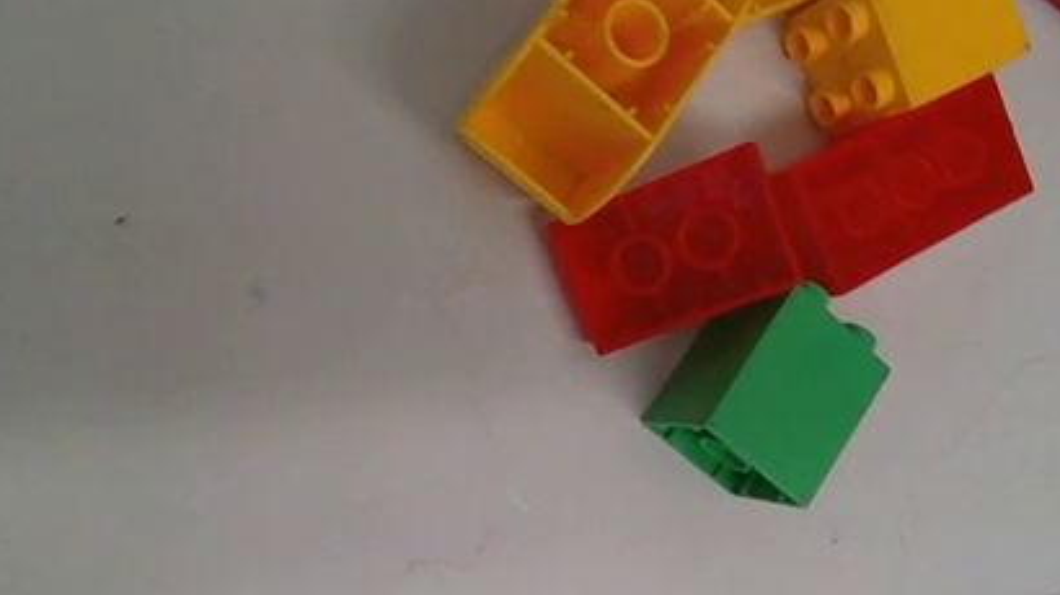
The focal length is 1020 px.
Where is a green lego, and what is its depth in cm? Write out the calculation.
Position in the image: (766, 397)
Opposite edges: (696, 335), (850, 440)
Size in pixels = sqrt((850 - 696)**2 + (440 - 335)**2) = 186 px
Actual size ~ 4.3 cm
Depth = focal length * actual size / size in pixels = 1020 * 4.3 / 186 = 23.6 cm
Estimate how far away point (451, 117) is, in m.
0.225
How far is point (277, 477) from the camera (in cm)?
21.6
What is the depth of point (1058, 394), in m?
0.285
